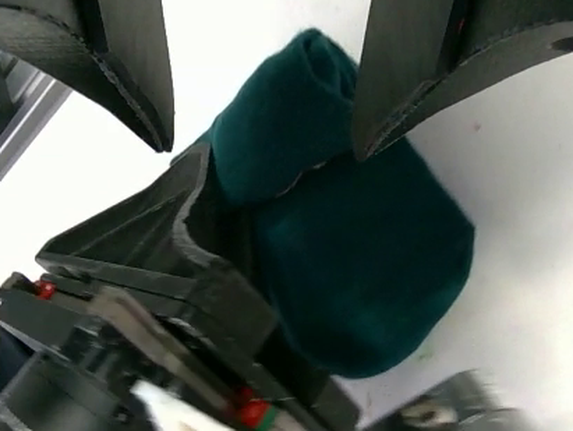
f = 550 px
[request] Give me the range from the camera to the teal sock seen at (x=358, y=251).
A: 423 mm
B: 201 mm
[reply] B
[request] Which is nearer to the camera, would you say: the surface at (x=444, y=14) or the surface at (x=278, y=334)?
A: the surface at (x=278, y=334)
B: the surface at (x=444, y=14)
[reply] B
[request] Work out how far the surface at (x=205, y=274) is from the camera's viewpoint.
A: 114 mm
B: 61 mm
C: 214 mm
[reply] A
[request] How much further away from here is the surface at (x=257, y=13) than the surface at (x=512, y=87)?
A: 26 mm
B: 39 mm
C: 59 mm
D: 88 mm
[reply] C
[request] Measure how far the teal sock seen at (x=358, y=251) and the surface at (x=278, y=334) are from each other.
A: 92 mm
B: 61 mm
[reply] B
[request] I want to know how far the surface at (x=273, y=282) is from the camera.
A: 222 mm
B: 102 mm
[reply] A
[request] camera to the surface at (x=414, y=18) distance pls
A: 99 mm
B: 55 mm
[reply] A
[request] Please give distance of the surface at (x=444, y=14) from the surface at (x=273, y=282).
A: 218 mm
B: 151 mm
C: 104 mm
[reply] B
